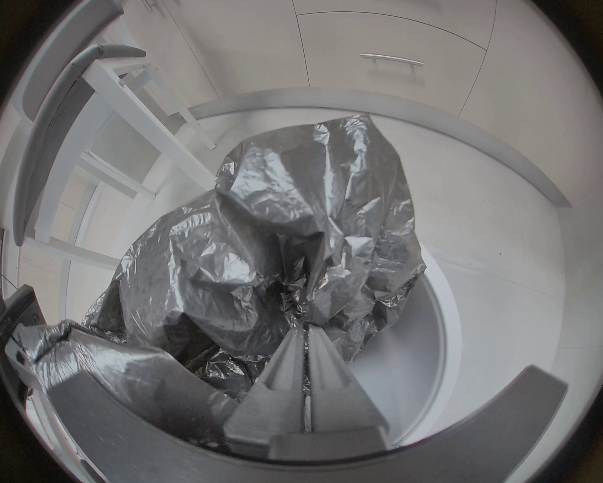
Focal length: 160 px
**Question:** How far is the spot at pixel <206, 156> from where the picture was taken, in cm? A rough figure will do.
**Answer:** 53 centimeters

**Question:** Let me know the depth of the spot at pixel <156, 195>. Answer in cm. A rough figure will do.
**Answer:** 53 centimeters

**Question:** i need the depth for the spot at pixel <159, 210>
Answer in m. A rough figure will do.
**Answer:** 0.50 meters

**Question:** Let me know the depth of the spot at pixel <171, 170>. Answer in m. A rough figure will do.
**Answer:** 0.56 meters

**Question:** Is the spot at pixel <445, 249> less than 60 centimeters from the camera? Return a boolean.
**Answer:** true

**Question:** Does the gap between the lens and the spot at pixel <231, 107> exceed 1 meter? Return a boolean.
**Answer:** false

